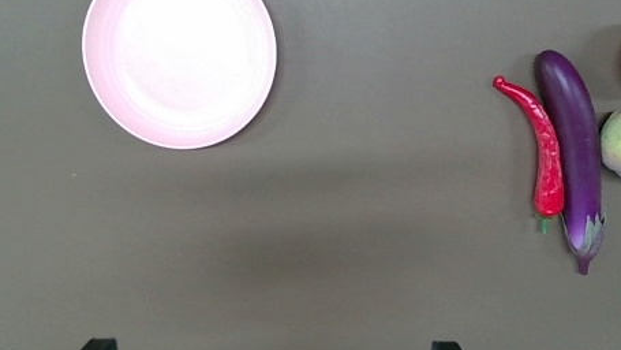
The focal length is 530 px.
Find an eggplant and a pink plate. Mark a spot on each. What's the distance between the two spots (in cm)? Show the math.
Eggplant: pixel (565, 95), depth ~ 53.1 cm
Pink plate: pixel (179, 37), depth ~ 54.9 cm
Offset across the image ~ 39.9 cm
Depth offset = 54.9 - 53.1 = 1.8 cm
Straight-line distance = sqrt(offset across the image**2 + depth offset**2) = sqrt(39.9**2 + 1.8**2) = 39.9 cm
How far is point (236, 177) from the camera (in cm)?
58.3
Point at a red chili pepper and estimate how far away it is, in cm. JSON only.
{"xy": [549, 177], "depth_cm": 55.4}
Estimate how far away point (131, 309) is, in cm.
61.7
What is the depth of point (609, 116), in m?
0.549
